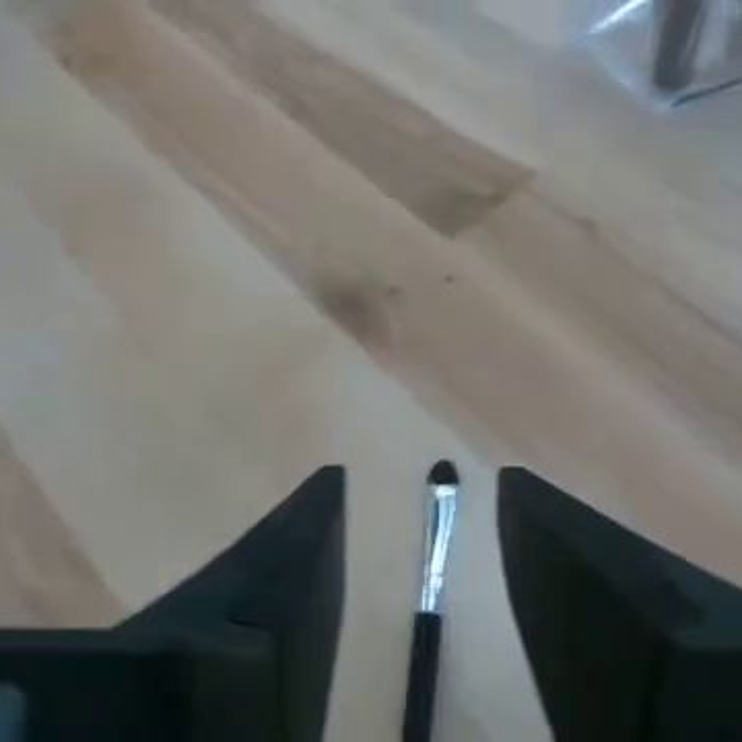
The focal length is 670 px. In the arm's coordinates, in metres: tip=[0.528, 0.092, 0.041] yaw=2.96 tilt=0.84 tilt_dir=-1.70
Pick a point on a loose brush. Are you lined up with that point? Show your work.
Loose brush: pixel (431, 561)
Spot straight below the gripper: (417, 559)
Error right in the image ~ 0.003 m
Error up in the image ~ 0.000 m
Image right, in the arm's axes = (cos(yaw), sin(yaw)) = (cos(2.96), sin(2.96)) = (-0.984, 0.181)
Image up, in the arm's axes = (-sin(yaw), cos(yaw)) = (-0.181, -0.984)
Move = error right * image right + error up * image up = 0.003 * (-0.984, 0.181) + 0.000 * (-0.181, -0.984) = (-0.003, 0.001) m
Target = tip + move = (0.528, 0.092) + (-0.003, 0.001) = (0.525, 0.093) m
Length of the move = sqrt((-0.003)**2 + 0.001**2) = 0.003 m
Lined up (within 0.02 m)? 0.003 < 0.02, so yes
